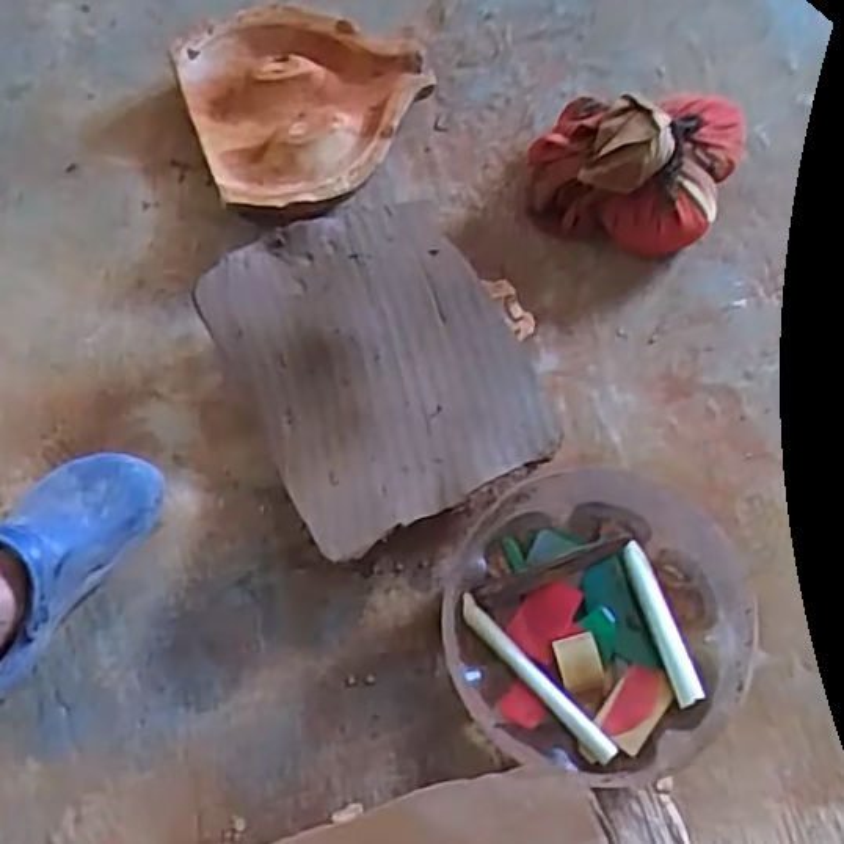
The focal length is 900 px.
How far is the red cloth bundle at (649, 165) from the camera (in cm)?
90.3
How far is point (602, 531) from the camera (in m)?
0.725
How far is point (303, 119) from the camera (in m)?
0.960
